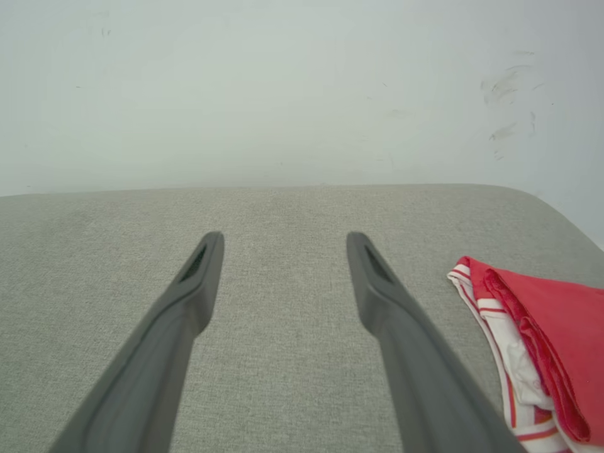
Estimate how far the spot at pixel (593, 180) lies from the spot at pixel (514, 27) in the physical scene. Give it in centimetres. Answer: 38.1
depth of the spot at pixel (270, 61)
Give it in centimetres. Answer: 56.8
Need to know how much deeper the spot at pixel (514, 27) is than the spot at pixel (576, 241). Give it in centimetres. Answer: 14.5
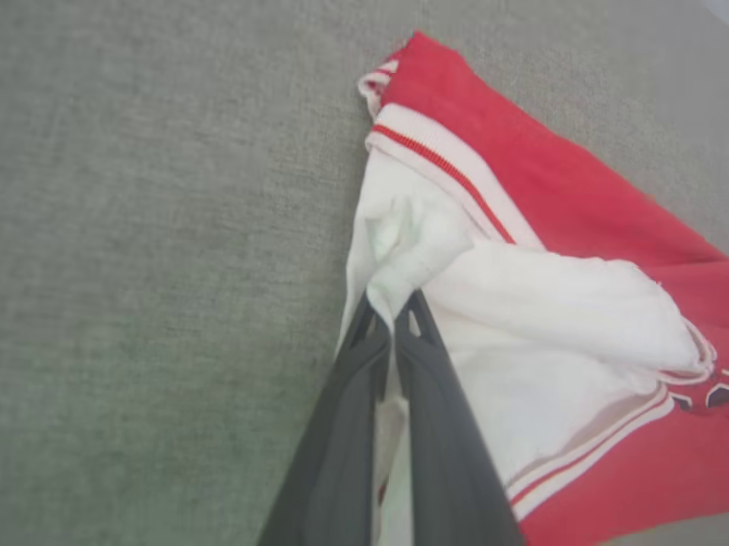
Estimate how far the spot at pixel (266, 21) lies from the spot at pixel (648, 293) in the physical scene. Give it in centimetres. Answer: 19.2
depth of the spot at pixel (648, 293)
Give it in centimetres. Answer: 14.9
